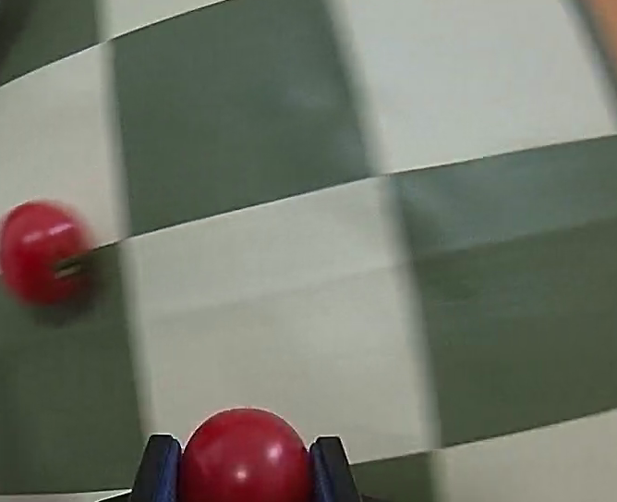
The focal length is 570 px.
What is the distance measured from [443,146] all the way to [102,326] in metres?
0.114

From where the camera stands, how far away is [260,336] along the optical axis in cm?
15.6

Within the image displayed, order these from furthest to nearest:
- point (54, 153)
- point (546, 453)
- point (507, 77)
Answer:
point (54, 153) → point (507, 77) → point (546, 453)

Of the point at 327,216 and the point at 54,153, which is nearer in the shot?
the point at 327,216

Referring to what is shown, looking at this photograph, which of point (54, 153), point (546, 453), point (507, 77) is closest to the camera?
point (546, 453)

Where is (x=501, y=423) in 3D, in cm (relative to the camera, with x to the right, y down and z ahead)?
(5.2, 4.4, 14.0)

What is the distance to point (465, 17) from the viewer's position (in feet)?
0.536

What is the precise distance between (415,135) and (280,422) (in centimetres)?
8.9

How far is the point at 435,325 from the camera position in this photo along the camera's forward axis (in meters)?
0.148

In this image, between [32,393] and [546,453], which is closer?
[546,453]

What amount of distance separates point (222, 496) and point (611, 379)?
0.106 metres

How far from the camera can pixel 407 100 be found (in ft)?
0.530

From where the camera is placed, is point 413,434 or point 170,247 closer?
point 413,434

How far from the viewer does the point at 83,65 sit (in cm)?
18.5

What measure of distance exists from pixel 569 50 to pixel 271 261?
11.3cm

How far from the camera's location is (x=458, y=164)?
0.155 metres

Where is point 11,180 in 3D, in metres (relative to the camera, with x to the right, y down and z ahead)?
(-0.103, -0.027, 0.181)

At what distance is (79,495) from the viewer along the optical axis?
155mm

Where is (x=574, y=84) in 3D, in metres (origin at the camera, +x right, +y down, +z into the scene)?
(0.080, -0.051, 0.154)

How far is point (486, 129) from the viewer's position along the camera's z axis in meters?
0.156

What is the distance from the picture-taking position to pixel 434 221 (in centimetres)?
15.3

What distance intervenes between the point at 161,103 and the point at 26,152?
5.4 centimetres

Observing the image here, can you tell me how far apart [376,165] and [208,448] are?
90 millimetres
